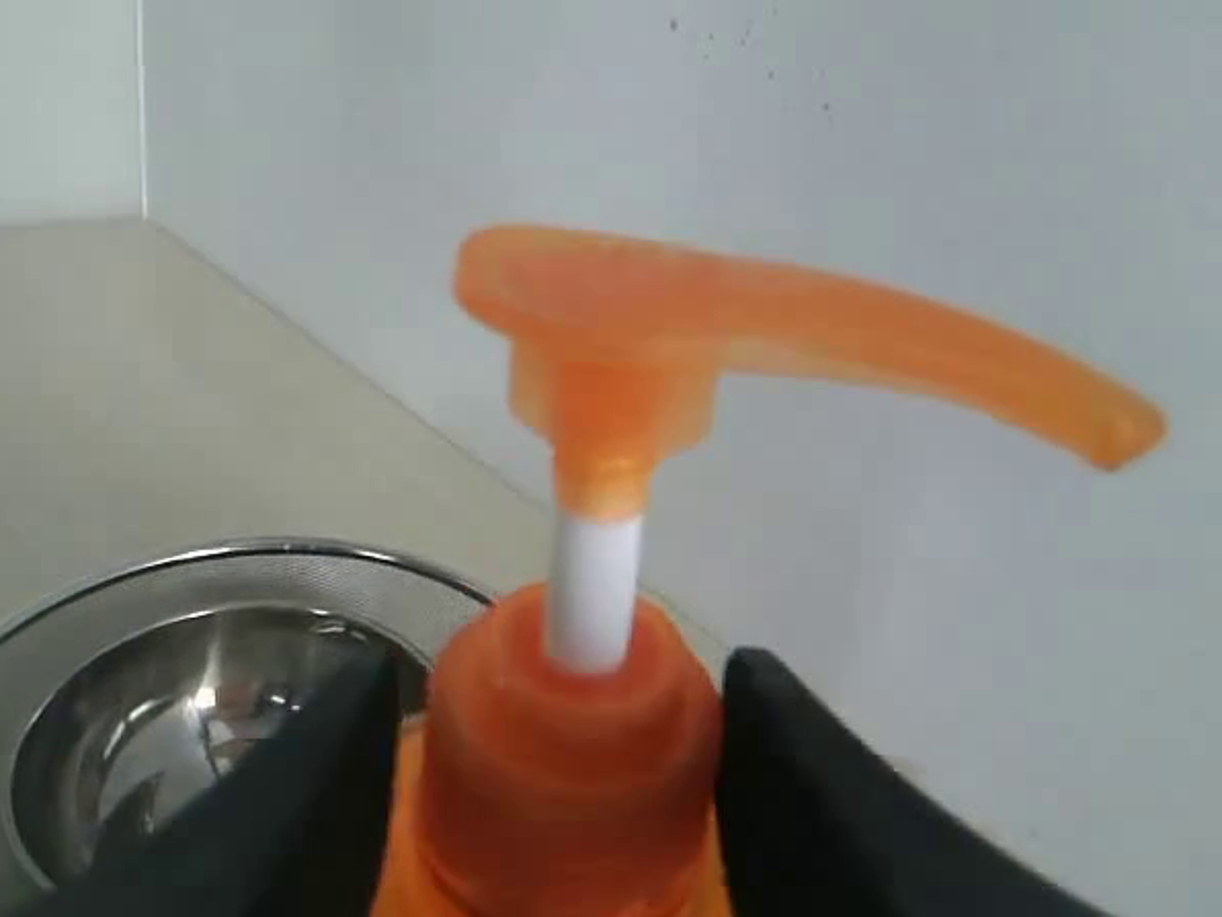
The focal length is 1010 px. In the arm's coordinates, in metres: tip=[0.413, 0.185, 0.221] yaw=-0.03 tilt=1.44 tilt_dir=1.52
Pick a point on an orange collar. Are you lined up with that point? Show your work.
Orange collar: at (566, 780)
Where the gripper would land if it went straight down: (559, 716)
Error right in the picture: about 0.000 m
Error up in the picture: about -0.018 m
Picture right, in the arm's axes = (cos(yaw), sin(yaw)) = (cos(-0.03), sin(-0.03)) = (1.000, -0.030)
Picture up, in the arm's axes = (-sin(yaw), cos(yaw)) = (0.030, 1.000)
Move = error right * picture right + error up * picture up = 0.000 * (1.000, -0.030) + (-0.018) * (0.030, 1.000) = (-0.001, -0.018) m
Goal = tip + move = (0.413, 0.185) + (-0.001, -0.018) = (0.412, 0.167) m
Length of the move = sqrt((-0.001)^2 + (-0.018)^2) = 0.018 m
Lined up (within 0.02 m)? 0.018 < 0.02, so yes
